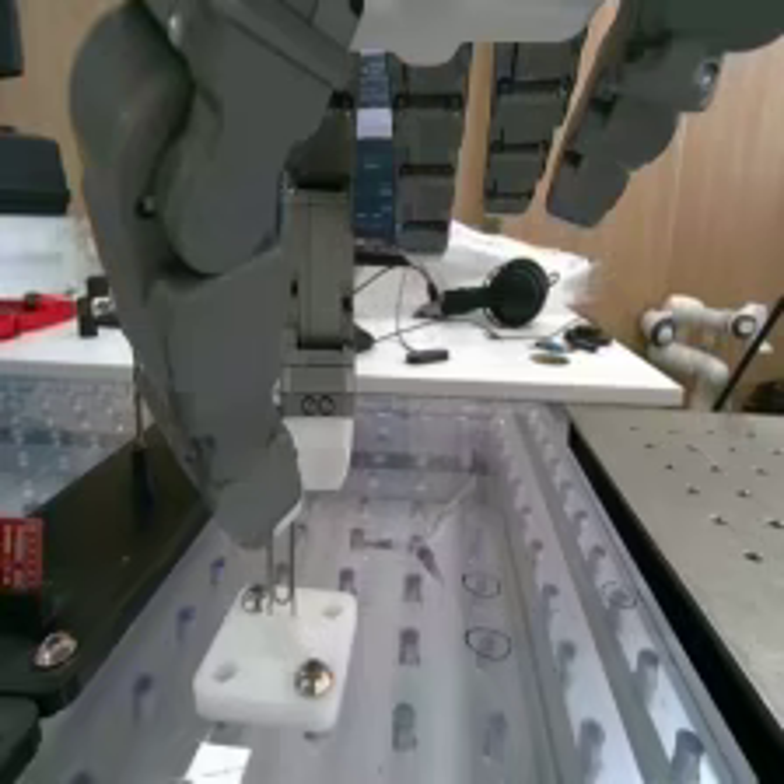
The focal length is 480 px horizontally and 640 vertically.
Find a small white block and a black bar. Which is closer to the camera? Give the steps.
Small white block: at (281, 649), depth ≈ 13.9 cm
Black bar: at (113, 544), depth ≈ 18.0 cm
Compare the depths: 13.9 < 18.0
Closer to the camera: small white block
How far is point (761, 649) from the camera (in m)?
0.154
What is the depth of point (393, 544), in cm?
19.9
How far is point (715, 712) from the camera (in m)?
0.134
